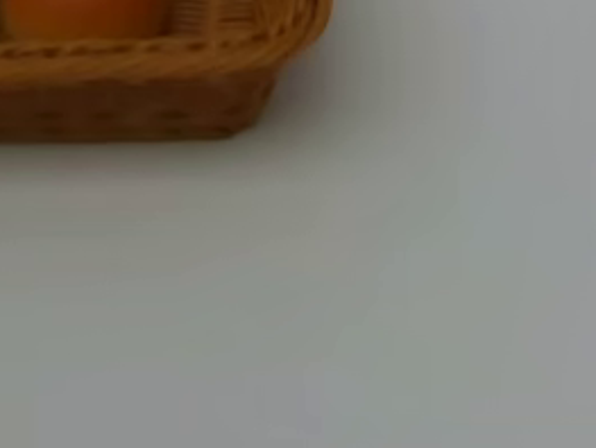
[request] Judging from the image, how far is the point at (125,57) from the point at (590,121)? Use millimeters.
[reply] About 189 millimetres
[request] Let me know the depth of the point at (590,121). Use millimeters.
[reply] About 552 millimetres
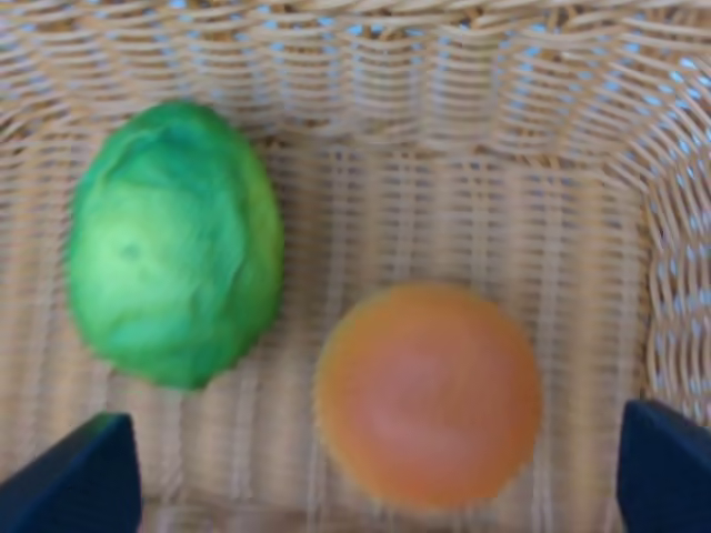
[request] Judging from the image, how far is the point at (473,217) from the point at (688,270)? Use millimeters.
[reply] About 69 millimetres
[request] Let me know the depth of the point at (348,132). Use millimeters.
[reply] About 235 millimetres
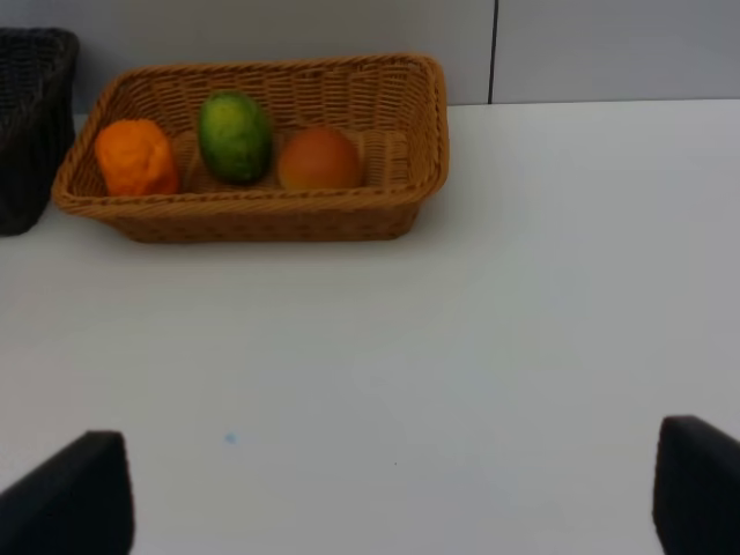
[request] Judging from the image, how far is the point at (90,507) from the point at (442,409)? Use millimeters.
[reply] About 348 millimetres
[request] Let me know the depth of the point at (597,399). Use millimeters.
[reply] About 435 millimetres
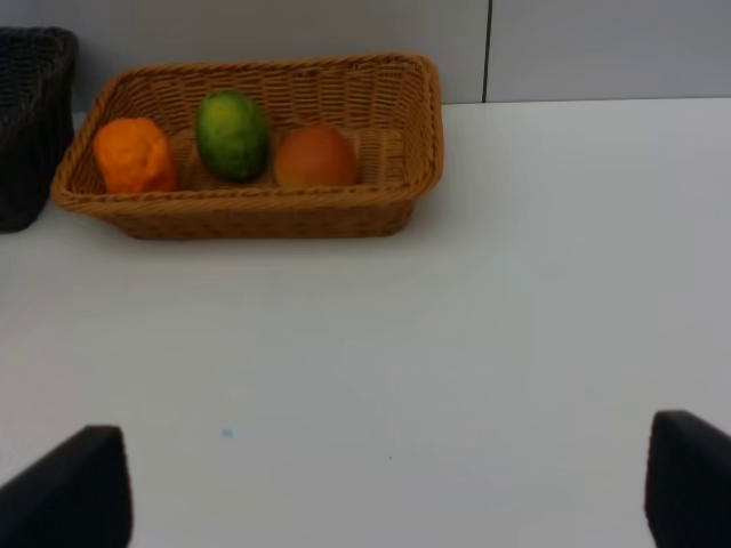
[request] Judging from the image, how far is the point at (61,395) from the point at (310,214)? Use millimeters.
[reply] About 211 millimetres
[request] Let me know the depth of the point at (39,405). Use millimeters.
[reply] About 461 millimetres
